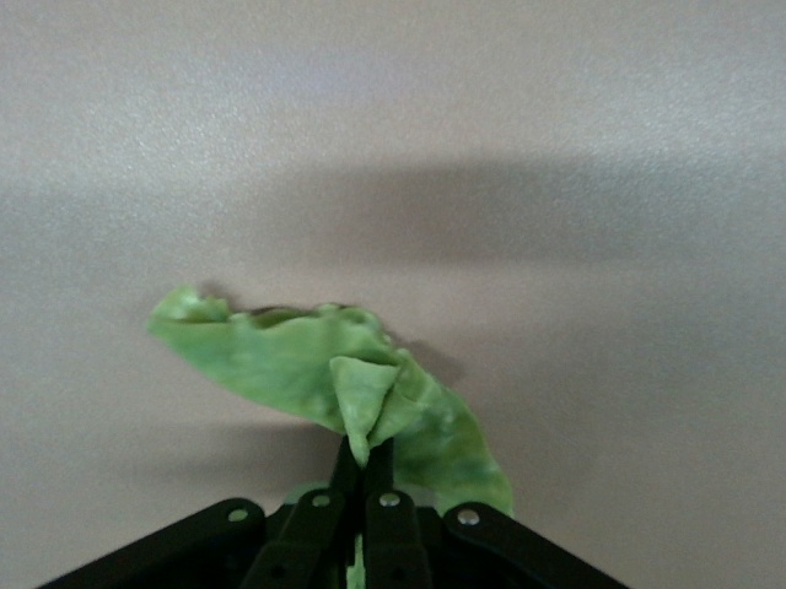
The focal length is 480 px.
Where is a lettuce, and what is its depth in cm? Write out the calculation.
Position in the image: (323, 365)
Edge pixels: (187, 286), (498, 466)
Size in the image = √((498 - 187)² + (466 - 286)²) = 359 px
Real size ≈ 11.4 cm
Distance = focal length · real size / size in the image = 480 · 11.4 / 359 = 15.2 cm
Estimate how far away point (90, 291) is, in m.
0.145
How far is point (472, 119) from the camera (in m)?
0.138
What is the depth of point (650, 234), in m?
0.148
